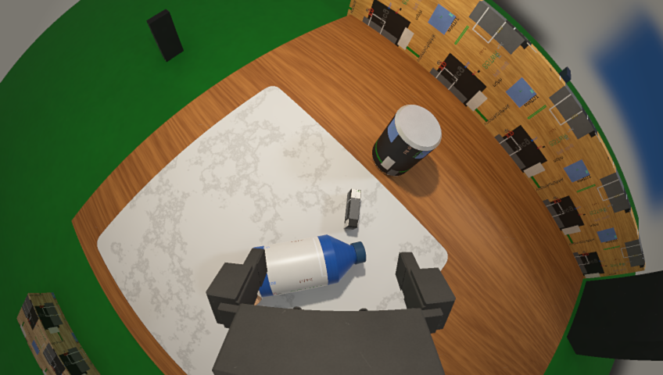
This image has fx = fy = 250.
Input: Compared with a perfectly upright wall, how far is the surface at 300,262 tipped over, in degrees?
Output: 82
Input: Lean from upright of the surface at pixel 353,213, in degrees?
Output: 89
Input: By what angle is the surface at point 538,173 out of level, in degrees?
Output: 90
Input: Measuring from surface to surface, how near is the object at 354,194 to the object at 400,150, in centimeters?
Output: 6.0
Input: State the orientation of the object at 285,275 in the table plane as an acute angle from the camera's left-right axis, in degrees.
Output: 12
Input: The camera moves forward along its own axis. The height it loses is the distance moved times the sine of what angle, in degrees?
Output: 71
